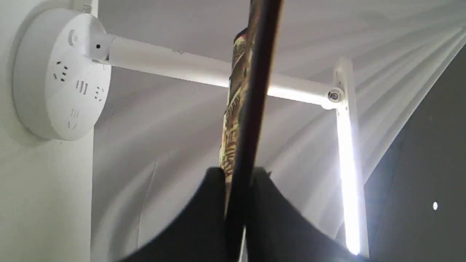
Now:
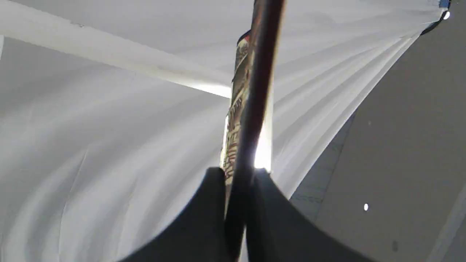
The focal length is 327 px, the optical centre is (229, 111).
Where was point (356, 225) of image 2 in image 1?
[425, 226]
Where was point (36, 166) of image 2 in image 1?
[113, 178]
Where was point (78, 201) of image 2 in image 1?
[151, 209]
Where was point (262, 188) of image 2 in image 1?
on the gripper
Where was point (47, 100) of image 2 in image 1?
[120, 118]
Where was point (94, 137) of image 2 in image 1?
[162, 149]
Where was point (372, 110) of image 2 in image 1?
[433, 104]
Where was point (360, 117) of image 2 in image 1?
[420, 112]
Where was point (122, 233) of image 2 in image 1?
hidden
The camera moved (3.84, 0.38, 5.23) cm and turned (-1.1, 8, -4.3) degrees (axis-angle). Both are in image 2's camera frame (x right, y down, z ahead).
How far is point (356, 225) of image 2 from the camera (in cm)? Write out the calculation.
Same point in image 1: (425, 226)
Lens distortion: small
Corrected for the turn = (425, 226) rotated by (1.1, -8, 4.3) degrees = (358, 223)
Shift in x = 358 - 356 = 2 px, too small to triangulate
Depth by eye ≈ 366.7 cm
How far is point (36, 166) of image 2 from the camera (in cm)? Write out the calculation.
Same point in image 1: (113, 178)
Lens distortion: small
Corrected for the turn = (113, 178) rotated by (1.1, -8, 4.3) degrees = (54, 164)
Shift in x = 54 - 36 = 18 px
Pixels from centre = 54 - 229 = -175 px
Depth = (focal length × move right - pixels from centre × move ahead) / shift = (327 × 3.84 - (-175) × 5.23) / 18 = (1255.68 - (-915.25)) / 18 = 2170.93 / 18 = 120.6 cm
